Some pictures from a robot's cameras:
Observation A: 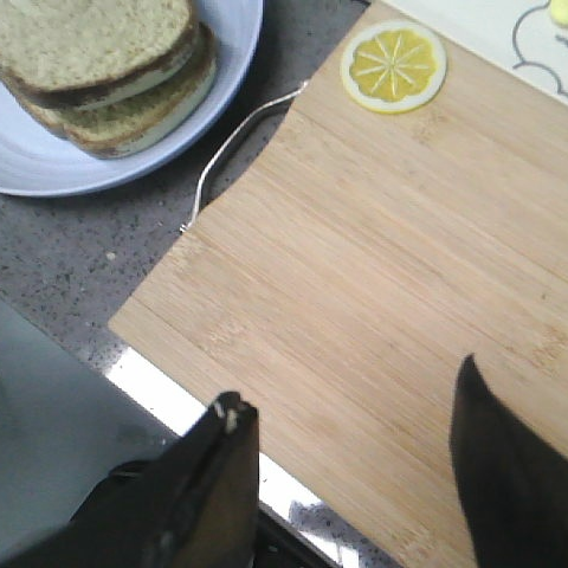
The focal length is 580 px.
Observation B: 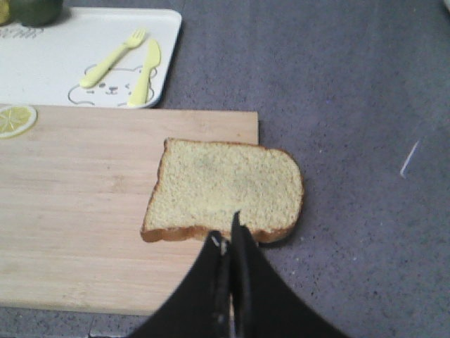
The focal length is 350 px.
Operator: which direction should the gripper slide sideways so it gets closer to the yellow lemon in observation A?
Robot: right
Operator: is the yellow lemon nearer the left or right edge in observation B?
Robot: left
